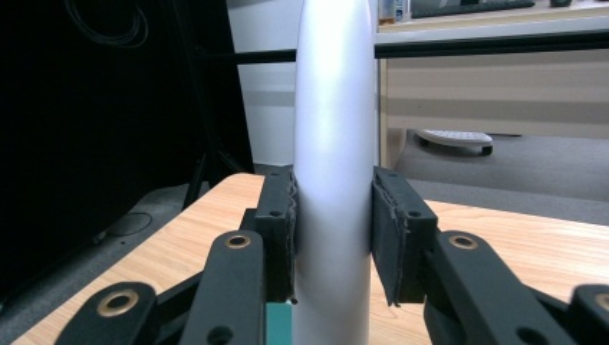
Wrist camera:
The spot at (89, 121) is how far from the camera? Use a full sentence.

Measured from the camera, the spot at (89, 121) is 107.4 centimeters away.

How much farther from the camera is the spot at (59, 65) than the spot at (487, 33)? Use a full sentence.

Behind the spot at (487, 33), at a greater camera distance, sits the spot at (59, 65), by 14.8 centimeters.

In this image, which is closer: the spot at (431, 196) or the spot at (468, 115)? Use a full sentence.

Looking at the spot at (431, 196) and the spot at (468, 115), the camera sits closer to the spot at (468, 115).

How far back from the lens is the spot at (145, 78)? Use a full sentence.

The spot at (145, 78) lies at roughly 123.3 centimeters from the camera.

